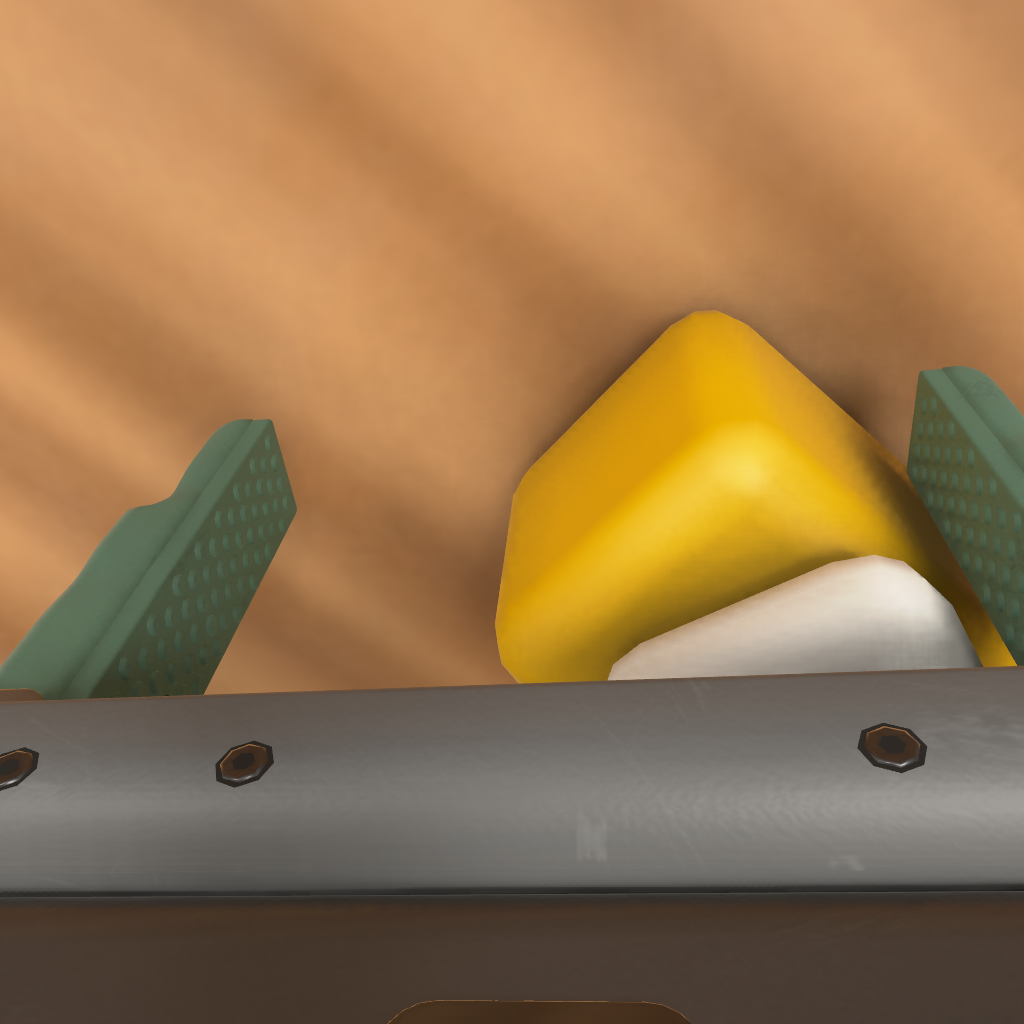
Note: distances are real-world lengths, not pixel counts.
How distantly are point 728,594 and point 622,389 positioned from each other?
4.8 centimetres

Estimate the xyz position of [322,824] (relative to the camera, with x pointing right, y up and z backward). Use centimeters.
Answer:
(-1.4, -2.3, -6.8)

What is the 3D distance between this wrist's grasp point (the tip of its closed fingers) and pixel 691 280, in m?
0.04

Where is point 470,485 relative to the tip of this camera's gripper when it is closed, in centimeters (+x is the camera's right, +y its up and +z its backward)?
(-2.2, -0.6, -3.2)

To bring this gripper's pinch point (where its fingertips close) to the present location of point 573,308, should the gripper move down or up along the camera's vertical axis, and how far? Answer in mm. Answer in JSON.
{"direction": "up", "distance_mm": 26}

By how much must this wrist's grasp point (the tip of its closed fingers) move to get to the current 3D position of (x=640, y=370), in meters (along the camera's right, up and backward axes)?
(0.010, 0.013, 0.001)

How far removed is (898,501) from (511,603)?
0.210 ft

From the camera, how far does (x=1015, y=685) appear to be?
7.2cm

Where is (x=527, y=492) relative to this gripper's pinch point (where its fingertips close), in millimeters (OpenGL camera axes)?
(-10, -8, -10)

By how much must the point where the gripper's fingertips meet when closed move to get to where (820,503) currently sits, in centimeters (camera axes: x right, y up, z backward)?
(2.9, -1.1, 3.7)

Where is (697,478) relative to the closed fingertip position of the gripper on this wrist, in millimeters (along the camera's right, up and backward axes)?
(12, -7, 38)

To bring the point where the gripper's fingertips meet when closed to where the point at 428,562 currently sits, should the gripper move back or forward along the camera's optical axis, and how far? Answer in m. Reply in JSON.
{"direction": "forward", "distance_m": 0.044}

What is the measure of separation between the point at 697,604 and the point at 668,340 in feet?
0.17

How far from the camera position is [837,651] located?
0.364 feet

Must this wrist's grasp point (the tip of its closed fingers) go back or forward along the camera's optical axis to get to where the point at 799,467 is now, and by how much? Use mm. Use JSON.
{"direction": "back", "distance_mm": 38}

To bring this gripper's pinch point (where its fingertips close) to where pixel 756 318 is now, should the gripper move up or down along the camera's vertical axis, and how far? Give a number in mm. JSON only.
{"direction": "up", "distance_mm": 24}

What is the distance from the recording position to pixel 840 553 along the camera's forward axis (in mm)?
127

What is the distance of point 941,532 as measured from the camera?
14.2cm

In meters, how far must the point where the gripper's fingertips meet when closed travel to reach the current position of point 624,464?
0.02

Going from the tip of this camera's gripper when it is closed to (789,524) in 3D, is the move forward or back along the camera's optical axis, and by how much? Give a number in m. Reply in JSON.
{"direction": "back", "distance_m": 0.038}
